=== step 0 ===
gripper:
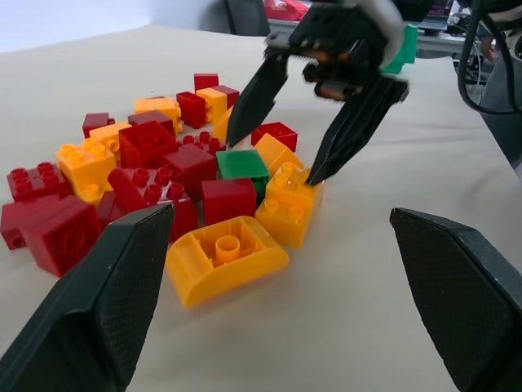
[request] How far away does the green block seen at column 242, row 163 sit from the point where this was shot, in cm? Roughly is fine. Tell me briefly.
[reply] Its depth is about 21 centimetres.
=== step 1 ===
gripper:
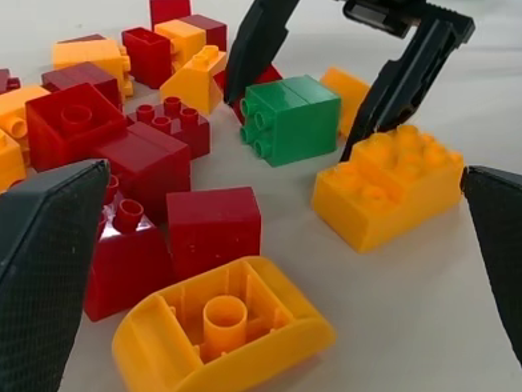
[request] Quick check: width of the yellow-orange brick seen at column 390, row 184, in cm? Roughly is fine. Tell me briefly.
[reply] Probably around 4 centimetres.
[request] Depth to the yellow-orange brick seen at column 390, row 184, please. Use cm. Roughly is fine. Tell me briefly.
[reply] Approximately 21 centimetres.
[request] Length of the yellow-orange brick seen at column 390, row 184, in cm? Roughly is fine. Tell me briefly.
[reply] Roughly 6 centimetres at its longest.
